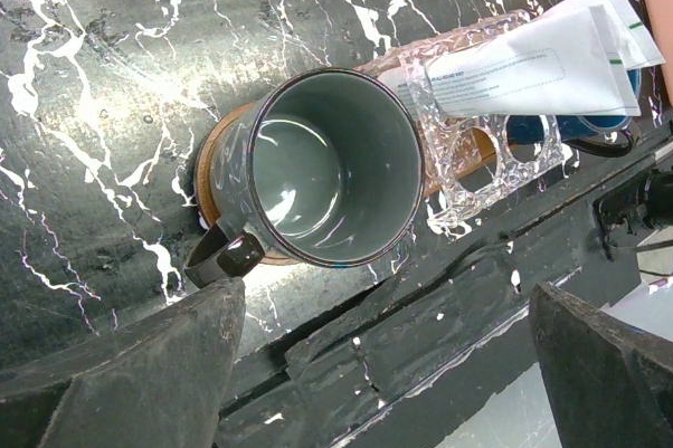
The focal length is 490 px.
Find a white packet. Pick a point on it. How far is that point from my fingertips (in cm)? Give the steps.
Where the fingertips would meet: at (384, 290), depth ≈ 14.9 cm
White packet: at (548, 70), depth ≈ 20.5 cm
Forward = object depth − fingertip depth = 20.5 − 14.9 = 5.6 cm
Right of the fingertips ≈ 6.9 cm
Down from the fingertips ≈ -8.7 cm
Straight-line distance = √(forward² + right² + down²) = √(5.6² + 6.9² + (-8.7)²) = 12.4 cm
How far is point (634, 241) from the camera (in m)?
0.535
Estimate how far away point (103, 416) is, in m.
0.077
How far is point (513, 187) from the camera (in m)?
0.293
